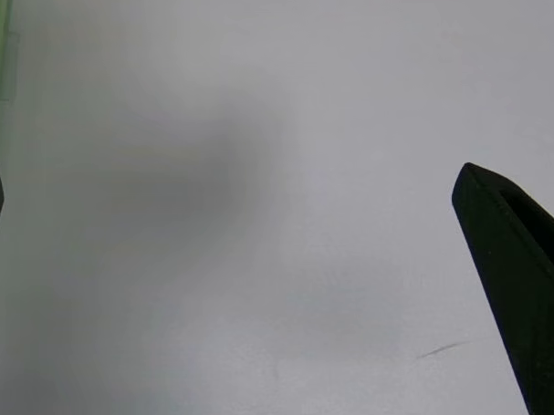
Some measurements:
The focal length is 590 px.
In camera coordinates, the surface at x=313, y=278 has a depth of 259 mm.
In this image, the depth of the surface at x=433, y=12 is roughly 281 mm.
The Euclidean distance from the surface at x=313, y=278 to the surface at x=154, y=326 measures 71 mm.
